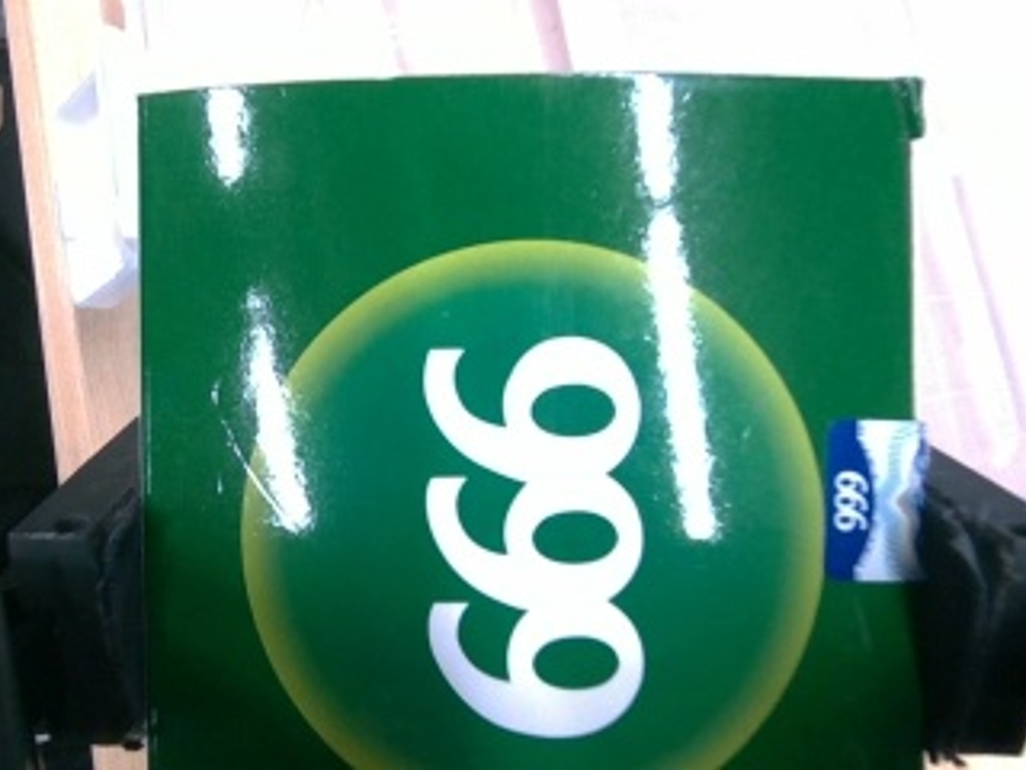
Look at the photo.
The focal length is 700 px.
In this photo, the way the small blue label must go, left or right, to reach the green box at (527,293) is left.
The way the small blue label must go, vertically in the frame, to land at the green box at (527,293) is up.
